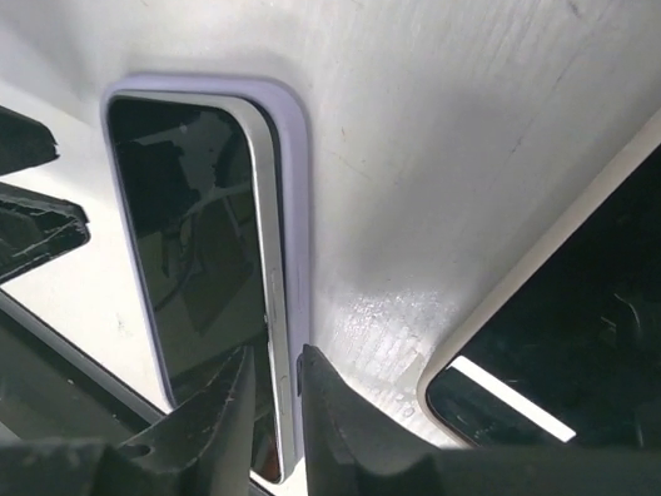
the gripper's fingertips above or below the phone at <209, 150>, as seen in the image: below
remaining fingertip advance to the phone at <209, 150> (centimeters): 4.0
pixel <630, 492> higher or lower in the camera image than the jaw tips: lower
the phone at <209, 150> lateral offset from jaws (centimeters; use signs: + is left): 1.9
